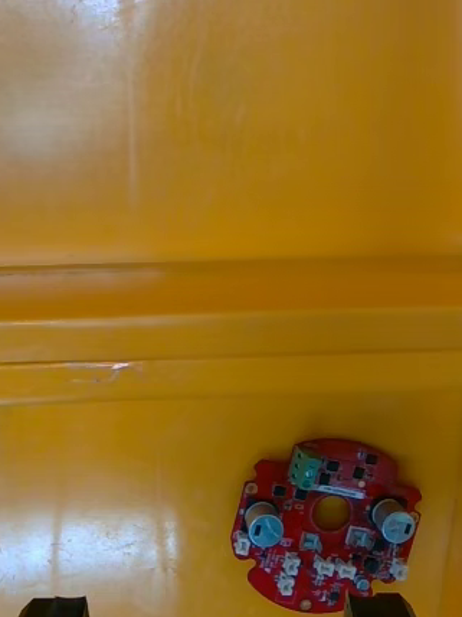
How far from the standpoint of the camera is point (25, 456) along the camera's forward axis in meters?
0.262

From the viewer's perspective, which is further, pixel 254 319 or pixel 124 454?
pixel 124 454

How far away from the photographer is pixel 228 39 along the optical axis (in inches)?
8.76

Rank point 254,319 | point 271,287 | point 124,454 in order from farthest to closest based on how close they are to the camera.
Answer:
1. point 124,454
2. point 271,287
3. point 254,319

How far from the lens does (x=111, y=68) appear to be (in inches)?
8.76

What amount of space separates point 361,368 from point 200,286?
0.222ft

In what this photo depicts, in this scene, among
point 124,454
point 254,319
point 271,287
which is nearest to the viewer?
point 254,319

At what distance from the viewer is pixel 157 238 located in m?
0.240

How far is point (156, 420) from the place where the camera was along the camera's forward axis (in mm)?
261

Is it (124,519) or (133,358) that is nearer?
(133,358)

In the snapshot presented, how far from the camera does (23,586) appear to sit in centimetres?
28.0

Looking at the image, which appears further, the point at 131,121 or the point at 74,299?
the point at 131,121

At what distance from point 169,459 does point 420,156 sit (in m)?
0.174

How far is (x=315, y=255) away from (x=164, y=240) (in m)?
0.065

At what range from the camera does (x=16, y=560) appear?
27.6cm

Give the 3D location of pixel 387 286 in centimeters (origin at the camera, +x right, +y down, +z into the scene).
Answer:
(5.8, -0.8, 21.1)

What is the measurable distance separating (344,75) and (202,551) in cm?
22.9

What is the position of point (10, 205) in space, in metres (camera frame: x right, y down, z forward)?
(-0.090, -0.042, 0.233)

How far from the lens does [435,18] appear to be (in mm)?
225

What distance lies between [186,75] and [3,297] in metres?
0.110

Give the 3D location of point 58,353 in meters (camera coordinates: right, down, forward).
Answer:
(-0.057, 0.015, 0.184)

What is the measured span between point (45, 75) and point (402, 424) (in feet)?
0.711

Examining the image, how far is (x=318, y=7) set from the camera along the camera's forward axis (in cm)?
22.1
